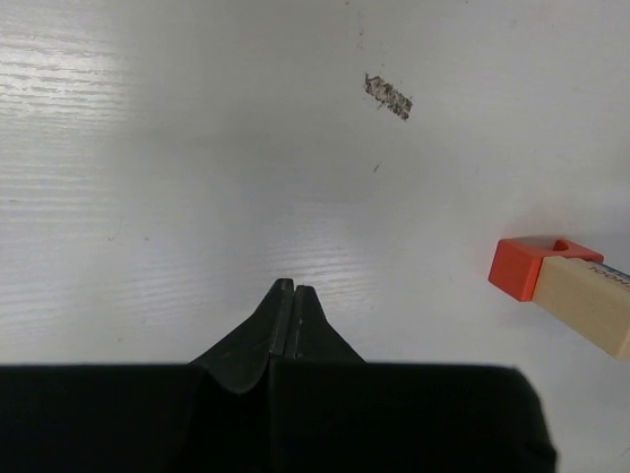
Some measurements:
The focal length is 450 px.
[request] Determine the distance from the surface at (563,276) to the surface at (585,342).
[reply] 146 millimeters
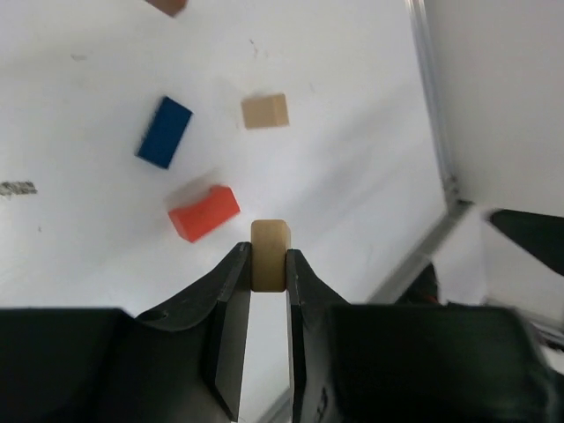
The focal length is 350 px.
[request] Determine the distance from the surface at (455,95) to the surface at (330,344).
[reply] 710 millimeters
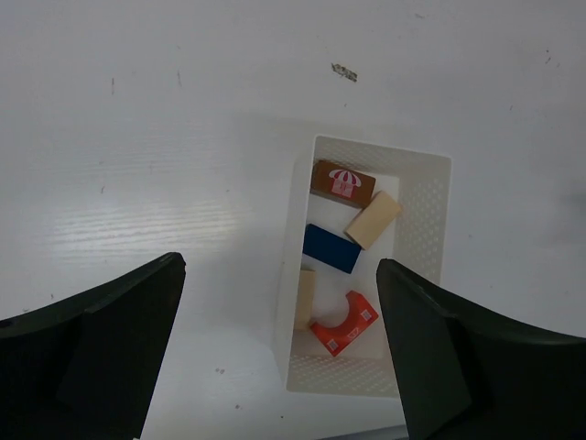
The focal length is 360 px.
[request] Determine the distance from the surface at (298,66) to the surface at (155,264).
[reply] 316 millimeters
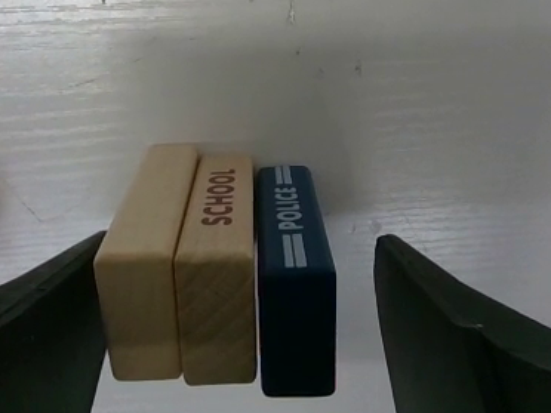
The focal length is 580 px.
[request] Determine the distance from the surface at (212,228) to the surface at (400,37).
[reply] 73 millimeters
